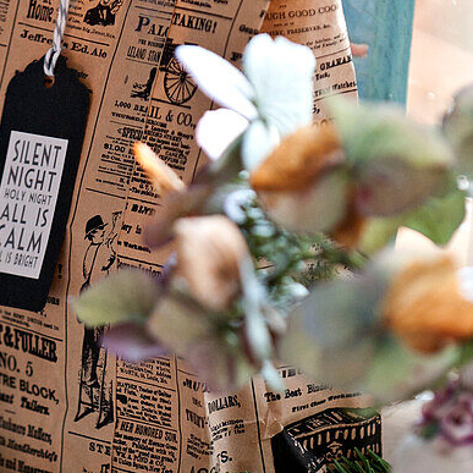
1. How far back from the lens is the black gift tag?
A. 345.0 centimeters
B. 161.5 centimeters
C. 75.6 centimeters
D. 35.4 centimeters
C
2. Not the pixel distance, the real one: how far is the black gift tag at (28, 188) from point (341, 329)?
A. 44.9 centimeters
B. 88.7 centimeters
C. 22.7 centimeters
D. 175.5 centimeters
C
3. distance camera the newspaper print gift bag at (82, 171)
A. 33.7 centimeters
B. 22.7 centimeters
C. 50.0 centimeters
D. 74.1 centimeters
D
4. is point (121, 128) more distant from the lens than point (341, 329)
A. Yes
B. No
A
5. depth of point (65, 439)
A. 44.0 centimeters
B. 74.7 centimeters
B
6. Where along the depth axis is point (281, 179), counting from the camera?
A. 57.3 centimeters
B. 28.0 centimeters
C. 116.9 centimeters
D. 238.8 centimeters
A
